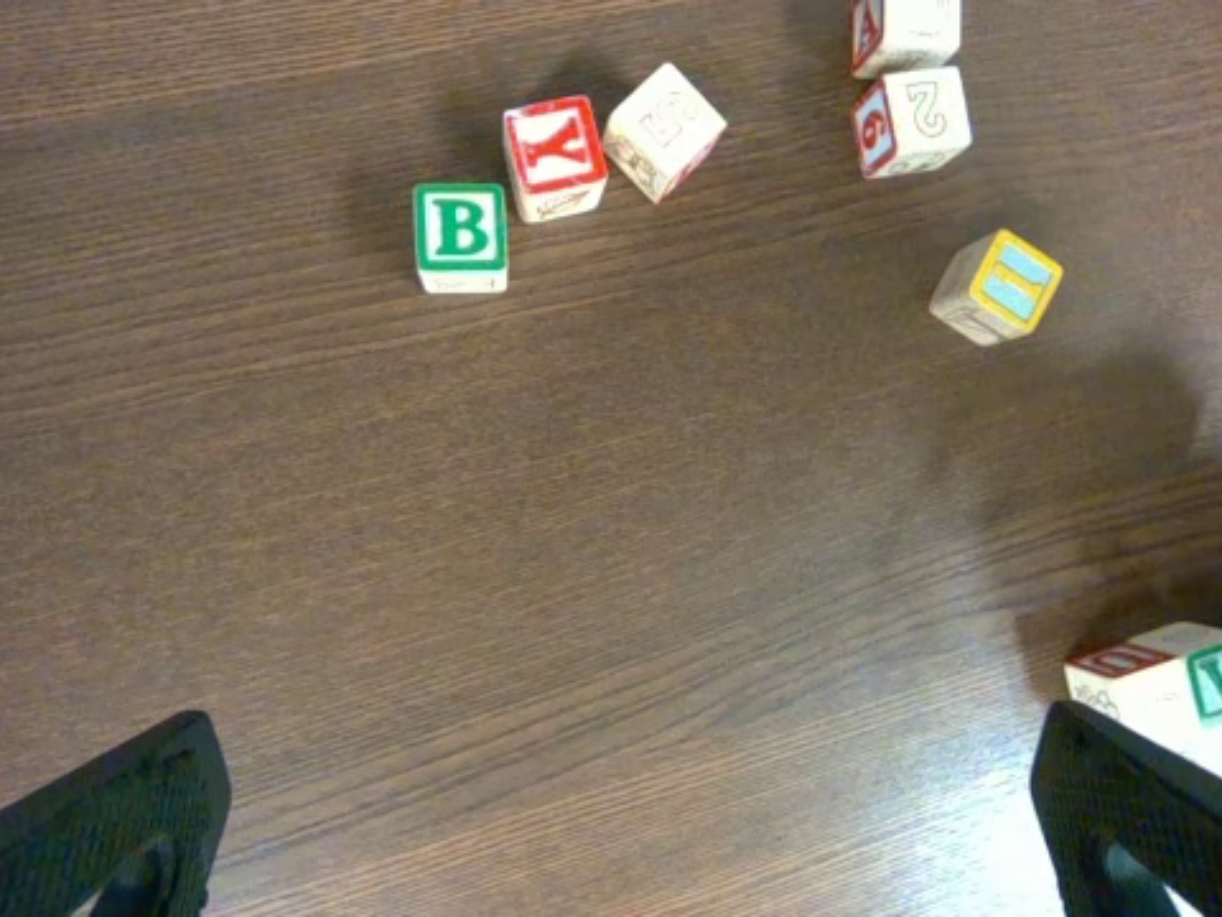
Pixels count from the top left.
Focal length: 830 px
Width of the blue-faced cube seen at (999, 284) greater than 0.018 meters? Write 1 for yes and 0 for no.
1
I need the actual distance from the red-lettered pale wooden cube seen at (551, 138) to the blue-faced cube seen at (999, 284), not the on-screen one. Tell me briefly.
About 0.170 meters, straight-line.
What's the distance to the blue-faced cube seen at (999, 284) from the camera position? Tell me briefly.
Looks like 0.302 meters.
